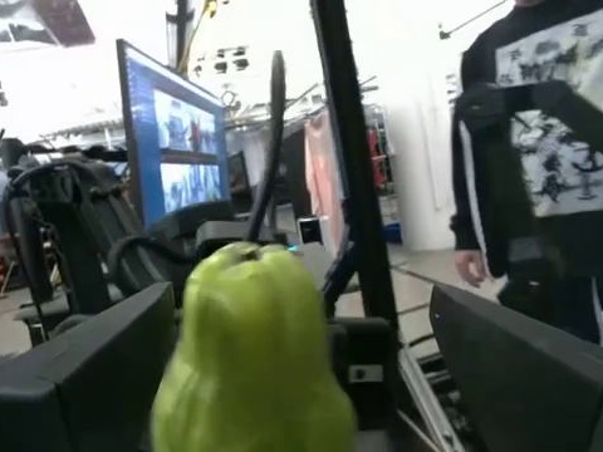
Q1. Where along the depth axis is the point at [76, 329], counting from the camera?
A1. 0.073 metres

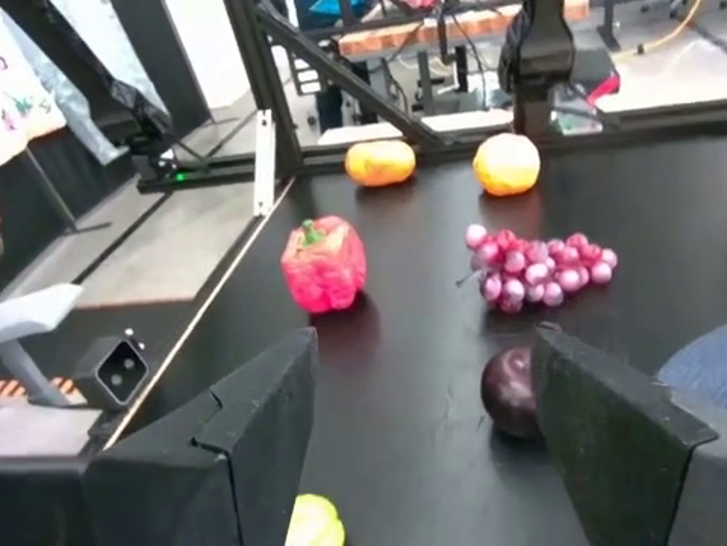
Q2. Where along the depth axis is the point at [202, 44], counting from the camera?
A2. 3.780 metres

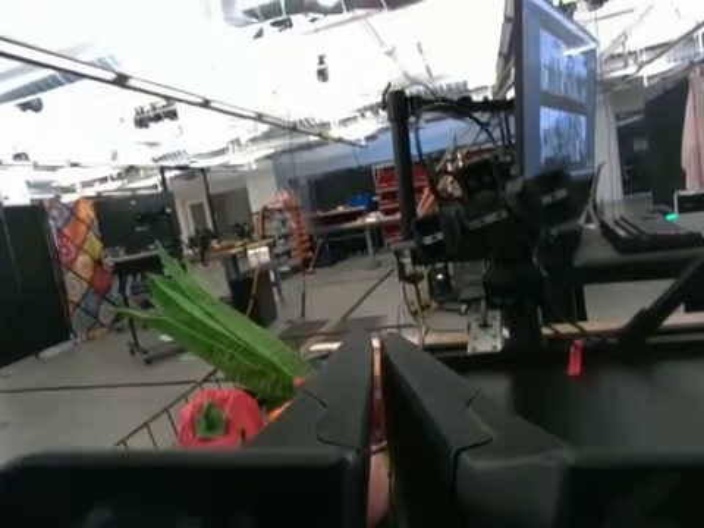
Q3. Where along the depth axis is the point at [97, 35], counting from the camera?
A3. 3.296 metres

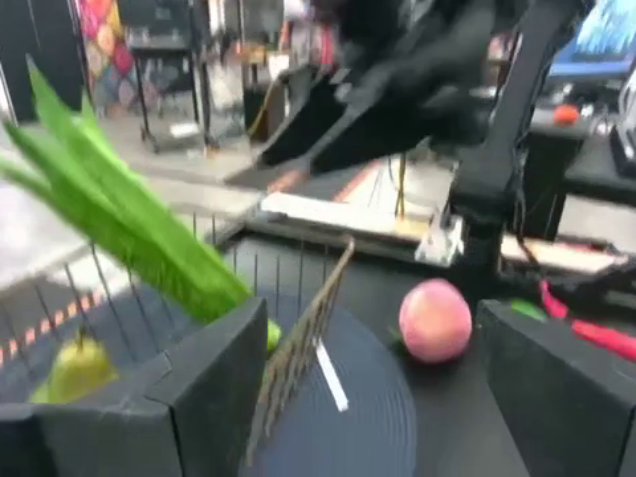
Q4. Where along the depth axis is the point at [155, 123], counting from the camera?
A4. 4.711 metres

